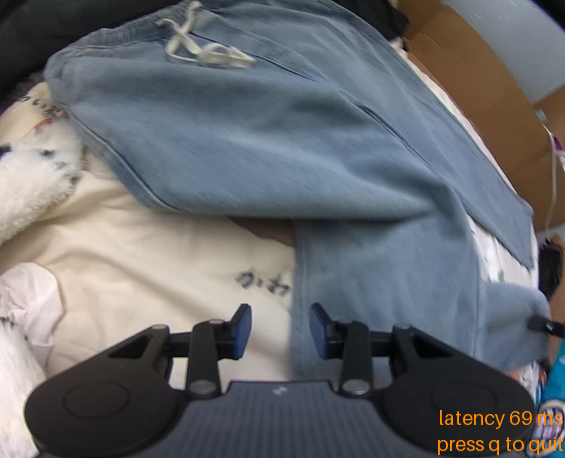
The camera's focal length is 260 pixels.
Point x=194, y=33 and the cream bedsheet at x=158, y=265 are 0.34 m apart.
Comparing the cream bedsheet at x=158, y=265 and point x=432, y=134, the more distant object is point x=432, y=134.
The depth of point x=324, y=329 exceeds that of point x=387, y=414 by 0.06 m.
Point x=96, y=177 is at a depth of 0.20 m.
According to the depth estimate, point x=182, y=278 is 0.23 m from the camera.
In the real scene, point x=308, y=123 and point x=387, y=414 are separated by 0.26 m, point to point.
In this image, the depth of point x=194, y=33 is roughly 0.28 m.
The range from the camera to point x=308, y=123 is 0.25 m.
